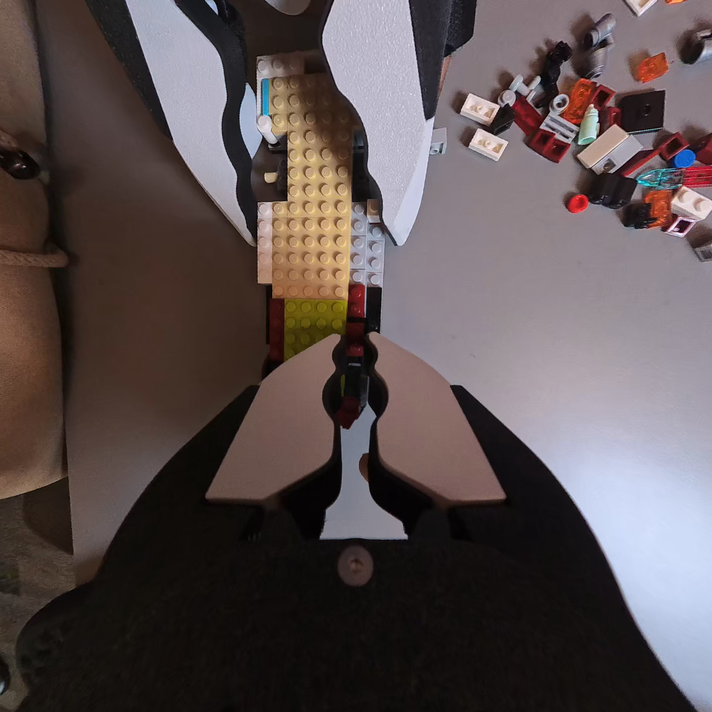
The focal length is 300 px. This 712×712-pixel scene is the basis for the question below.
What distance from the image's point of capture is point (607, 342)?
0.15m

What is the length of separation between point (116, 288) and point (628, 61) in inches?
11.69

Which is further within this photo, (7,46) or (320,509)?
(7,46)

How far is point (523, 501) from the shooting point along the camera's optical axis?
0.06m

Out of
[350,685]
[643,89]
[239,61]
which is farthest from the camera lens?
[643,89]

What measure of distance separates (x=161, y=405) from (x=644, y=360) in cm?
27.7

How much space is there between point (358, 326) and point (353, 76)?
9.0 cm

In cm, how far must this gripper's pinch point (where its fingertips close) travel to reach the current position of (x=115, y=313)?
16.4

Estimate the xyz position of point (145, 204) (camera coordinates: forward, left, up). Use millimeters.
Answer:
(181, 128, 92)

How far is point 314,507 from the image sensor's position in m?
0.07

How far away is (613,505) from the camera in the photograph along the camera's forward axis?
0.16 m

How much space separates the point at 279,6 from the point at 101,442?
0.26m

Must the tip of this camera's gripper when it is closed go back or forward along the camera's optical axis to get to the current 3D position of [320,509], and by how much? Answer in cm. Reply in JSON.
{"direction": "back", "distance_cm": 7.0}

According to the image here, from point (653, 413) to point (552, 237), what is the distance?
4.04 inches

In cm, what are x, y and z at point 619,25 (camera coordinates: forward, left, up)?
(13.5, -11.9, 14.9)

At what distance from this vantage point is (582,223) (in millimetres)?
147

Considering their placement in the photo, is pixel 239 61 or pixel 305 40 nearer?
pixel 239 61

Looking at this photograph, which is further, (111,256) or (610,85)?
(111,256)

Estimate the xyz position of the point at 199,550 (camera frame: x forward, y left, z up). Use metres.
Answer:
(0.055, 0.029, -0.036)

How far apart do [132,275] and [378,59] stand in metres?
0.18

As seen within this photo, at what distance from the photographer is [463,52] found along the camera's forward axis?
0.15 meters

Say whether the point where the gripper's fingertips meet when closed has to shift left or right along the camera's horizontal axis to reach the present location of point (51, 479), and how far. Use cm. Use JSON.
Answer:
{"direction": "left", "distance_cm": 21.5}

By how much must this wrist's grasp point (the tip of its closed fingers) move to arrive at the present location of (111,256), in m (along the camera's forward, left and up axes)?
(0.045, 0.154, 0.055)

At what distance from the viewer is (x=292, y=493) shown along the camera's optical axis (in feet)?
0.21

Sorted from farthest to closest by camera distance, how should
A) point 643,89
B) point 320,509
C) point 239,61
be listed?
1. point 643,89
2. point 239,61
3. point 320,509

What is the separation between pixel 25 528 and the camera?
3.915 ft

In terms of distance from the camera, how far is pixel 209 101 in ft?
0.35
